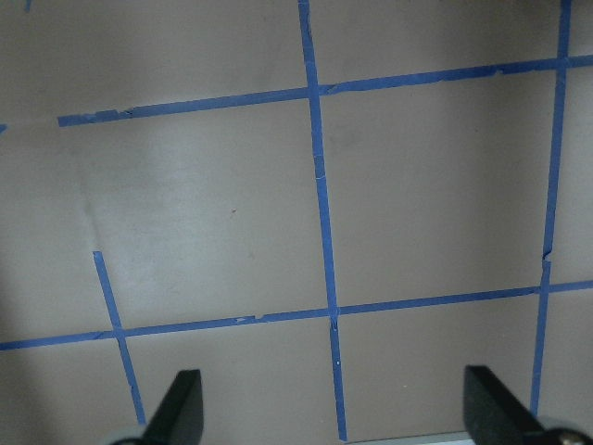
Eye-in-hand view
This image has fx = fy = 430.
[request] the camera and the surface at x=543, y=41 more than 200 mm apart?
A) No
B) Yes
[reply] B
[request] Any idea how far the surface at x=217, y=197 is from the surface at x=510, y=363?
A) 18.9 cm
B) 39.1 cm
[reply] B
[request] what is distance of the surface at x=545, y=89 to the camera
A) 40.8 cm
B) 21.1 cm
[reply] A
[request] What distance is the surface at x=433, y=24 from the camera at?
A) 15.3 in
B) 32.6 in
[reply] A
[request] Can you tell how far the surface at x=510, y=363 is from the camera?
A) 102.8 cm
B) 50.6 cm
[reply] B
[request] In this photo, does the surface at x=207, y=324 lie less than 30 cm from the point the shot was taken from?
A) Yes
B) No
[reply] B
